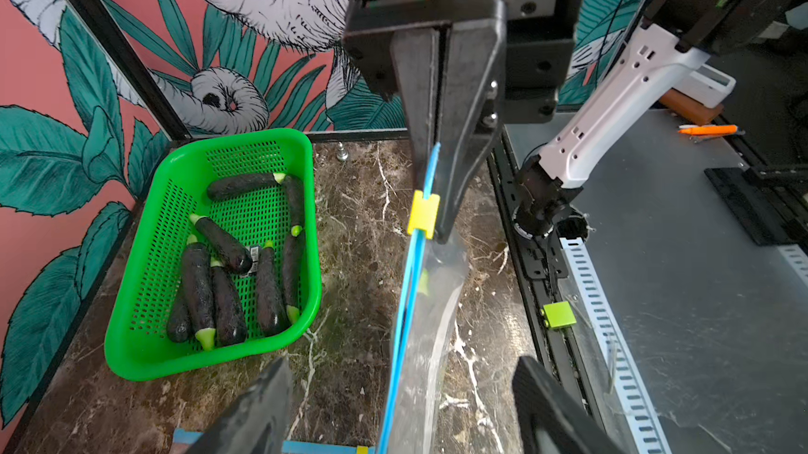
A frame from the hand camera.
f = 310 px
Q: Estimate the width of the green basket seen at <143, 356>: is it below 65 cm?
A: yes
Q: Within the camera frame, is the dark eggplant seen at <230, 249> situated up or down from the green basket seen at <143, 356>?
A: up
